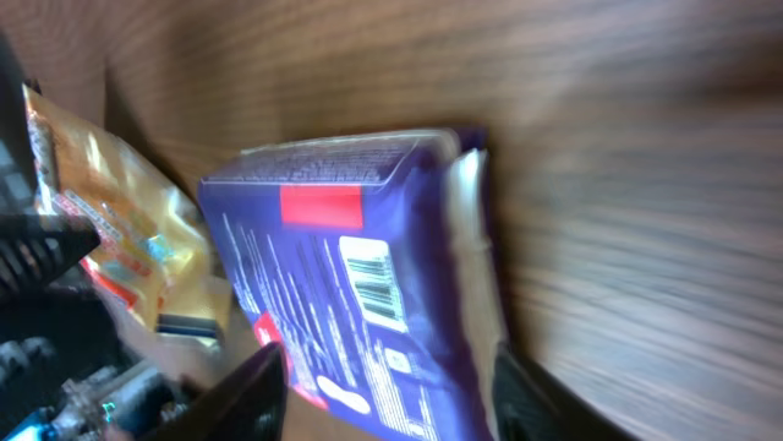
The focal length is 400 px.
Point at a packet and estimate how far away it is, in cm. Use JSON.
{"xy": [148, 263], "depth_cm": 29.1}
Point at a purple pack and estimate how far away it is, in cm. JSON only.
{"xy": [344, 214], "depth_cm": 11.8}
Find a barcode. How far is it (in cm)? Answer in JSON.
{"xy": [365, 255], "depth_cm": 11.9}
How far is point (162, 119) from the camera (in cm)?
27.5
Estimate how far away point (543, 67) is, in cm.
12.0
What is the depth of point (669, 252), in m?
0.122
